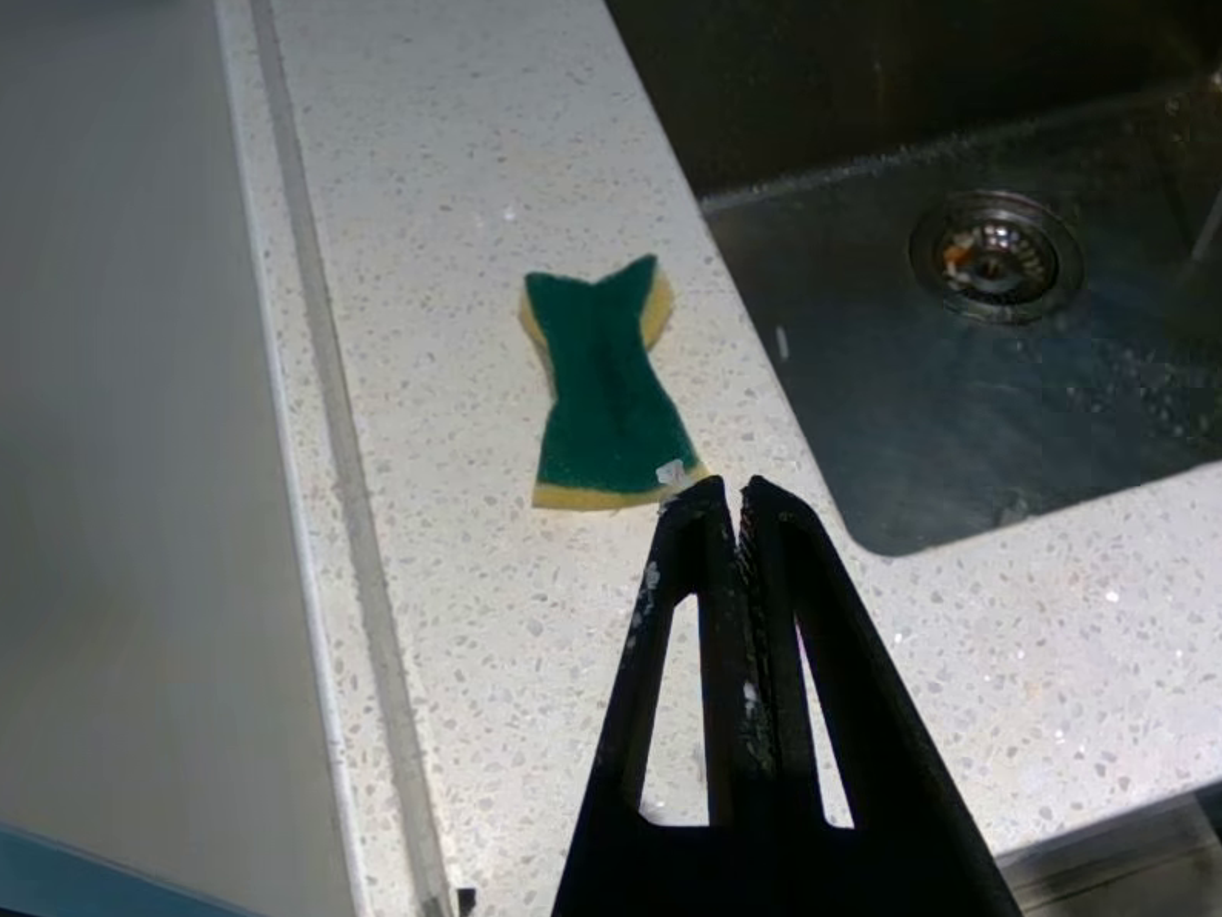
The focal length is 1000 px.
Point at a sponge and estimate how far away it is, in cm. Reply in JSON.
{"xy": [617, 453], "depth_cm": 35.4}
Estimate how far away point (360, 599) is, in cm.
31.0
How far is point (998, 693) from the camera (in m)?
0.32
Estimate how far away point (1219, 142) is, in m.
0.71
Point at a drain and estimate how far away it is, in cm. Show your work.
Location: (993, 253)
Endpoints: (942, 203), (1050, 311)
Apparent size = sqrt((1050 - 942)^2 + (311 - 203)^2) = 153 px
Physical size ≈ 10.8 cm
Distance = focal length * physical size / apparent size = 1000 * 10.8 / 153 = 70.6 cm
